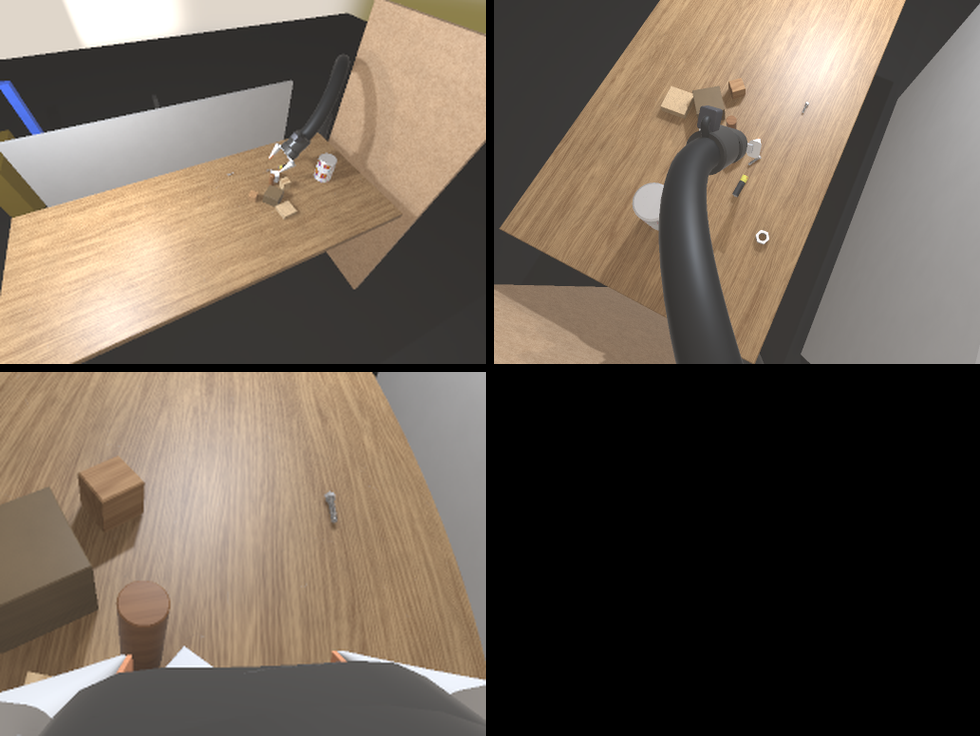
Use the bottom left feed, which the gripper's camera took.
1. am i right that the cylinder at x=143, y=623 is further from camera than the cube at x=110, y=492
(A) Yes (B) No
B
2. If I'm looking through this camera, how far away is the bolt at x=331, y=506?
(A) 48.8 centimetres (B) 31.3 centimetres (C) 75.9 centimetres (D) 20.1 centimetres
B
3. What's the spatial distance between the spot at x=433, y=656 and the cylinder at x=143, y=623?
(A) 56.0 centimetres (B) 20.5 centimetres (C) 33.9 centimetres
B
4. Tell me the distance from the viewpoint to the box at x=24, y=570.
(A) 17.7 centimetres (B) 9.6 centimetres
A
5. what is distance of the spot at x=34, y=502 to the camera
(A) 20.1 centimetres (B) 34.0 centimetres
A
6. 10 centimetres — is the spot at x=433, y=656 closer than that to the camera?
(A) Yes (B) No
B
